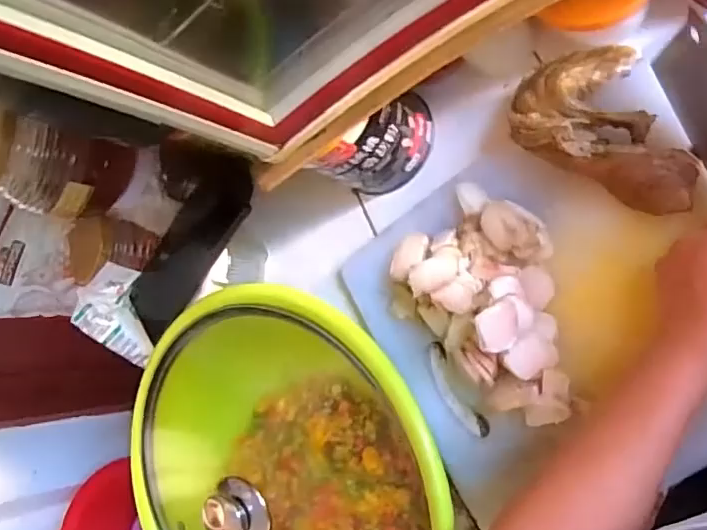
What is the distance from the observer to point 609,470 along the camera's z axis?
1.014 feet

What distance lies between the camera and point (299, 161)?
1.449ft

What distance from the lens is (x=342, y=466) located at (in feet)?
1.677

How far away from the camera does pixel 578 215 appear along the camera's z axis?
1.521 feet

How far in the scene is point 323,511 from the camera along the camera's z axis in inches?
20.27

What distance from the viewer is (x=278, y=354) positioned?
24.35 inches

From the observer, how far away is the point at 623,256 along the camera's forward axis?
1.426 ft

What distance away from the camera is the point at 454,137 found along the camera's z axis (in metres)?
0.528

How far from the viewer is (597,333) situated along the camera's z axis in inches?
17.07
